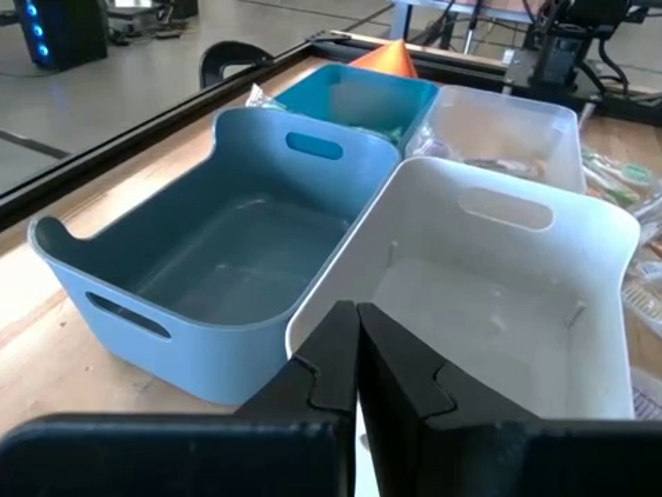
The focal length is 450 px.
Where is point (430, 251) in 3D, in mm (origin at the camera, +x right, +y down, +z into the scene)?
(72, 3, 324)

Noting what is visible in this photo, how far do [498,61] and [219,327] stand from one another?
2.398ft

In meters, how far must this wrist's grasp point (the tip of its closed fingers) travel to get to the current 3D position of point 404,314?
0.189

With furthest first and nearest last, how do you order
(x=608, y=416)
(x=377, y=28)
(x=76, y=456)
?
1. (x=377, y=28)
2. (x=608, y=416)
3. (x=76, y=456)

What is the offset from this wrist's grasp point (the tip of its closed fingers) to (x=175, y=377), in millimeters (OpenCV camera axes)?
(-84, 46, 113)

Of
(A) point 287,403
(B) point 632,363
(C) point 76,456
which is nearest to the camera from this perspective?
(C) point 76,456

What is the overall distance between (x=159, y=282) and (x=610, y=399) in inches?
10.15

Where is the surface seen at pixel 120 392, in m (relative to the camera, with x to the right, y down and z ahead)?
(-0.111, 0.076, 0.230)

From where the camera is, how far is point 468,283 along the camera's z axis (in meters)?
0.318

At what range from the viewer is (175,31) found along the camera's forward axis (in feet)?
12.822

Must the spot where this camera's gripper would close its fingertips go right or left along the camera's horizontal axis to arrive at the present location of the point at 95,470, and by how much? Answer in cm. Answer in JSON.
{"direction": "left", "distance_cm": 2.4}

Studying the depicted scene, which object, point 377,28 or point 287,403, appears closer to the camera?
point 287,403

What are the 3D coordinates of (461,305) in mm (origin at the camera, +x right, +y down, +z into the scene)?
(87, 38, 302)

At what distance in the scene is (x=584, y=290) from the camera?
0.283 meters

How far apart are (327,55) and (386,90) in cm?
29.4

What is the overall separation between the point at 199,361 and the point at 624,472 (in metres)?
0.182

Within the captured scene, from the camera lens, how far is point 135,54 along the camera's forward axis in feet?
11.029

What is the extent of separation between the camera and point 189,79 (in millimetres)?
3049

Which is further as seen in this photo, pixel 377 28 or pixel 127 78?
pixel 377 28

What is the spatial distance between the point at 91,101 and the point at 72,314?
2.824 metres

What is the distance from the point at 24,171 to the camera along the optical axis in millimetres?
1946

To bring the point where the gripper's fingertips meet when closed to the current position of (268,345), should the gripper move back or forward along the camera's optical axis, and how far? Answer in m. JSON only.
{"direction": "forward", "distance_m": 0.079}

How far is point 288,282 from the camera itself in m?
0.308

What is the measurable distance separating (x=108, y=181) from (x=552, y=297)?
1.212 feet

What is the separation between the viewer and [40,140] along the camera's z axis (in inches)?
86.15

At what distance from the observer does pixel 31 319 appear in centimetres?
26.2

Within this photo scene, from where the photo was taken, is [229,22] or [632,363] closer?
[632,363]
